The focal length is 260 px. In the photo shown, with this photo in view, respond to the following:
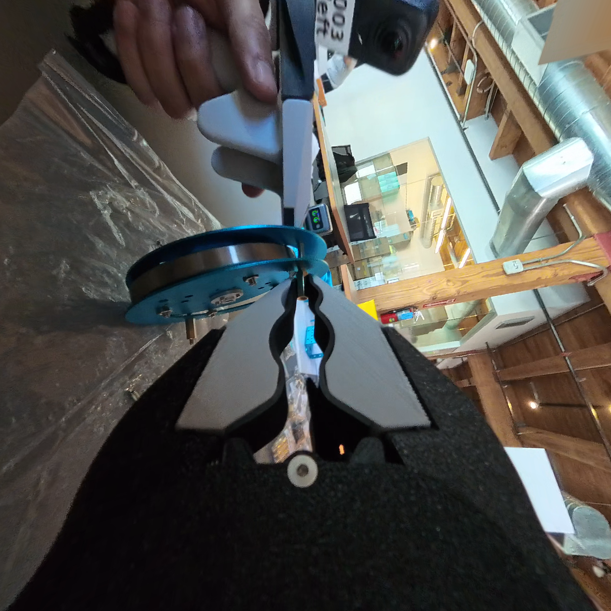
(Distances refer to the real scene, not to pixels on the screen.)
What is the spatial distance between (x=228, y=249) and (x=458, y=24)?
6.395m

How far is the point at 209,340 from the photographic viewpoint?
9.0 centimetres

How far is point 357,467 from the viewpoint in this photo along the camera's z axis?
52mm

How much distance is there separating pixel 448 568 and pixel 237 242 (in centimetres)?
12.5

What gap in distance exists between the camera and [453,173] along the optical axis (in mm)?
4460

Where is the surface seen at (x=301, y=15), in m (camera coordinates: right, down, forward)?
(-0.002, -0.132, 0.118)

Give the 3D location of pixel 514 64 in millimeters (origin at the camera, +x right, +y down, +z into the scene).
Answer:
(2180, -2505, 2712)

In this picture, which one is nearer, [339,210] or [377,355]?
[377,355]

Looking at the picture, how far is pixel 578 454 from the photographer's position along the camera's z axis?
372.5 centimetres

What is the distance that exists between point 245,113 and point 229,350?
0.125 meters

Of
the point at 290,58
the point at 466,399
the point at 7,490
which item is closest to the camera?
the point at 466,399

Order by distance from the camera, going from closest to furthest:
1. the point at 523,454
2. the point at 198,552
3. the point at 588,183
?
the point at 198,552
the point at 523,454
the point at 588,183

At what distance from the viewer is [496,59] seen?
3.221 m

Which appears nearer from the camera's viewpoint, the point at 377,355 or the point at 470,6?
the point at 377,355

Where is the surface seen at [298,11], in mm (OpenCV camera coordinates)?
(-3, -133, 118)

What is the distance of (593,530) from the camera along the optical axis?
9.562 ft

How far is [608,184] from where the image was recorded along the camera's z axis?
6.667ft

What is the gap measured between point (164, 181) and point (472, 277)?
2852mm

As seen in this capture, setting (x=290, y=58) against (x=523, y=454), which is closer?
(x=290, y=58)

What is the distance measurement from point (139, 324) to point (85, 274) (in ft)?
0.128

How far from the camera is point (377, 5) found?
161 mm

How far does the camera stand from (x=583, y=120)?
2.158 metres

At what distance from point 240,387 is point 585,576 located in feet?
26.001
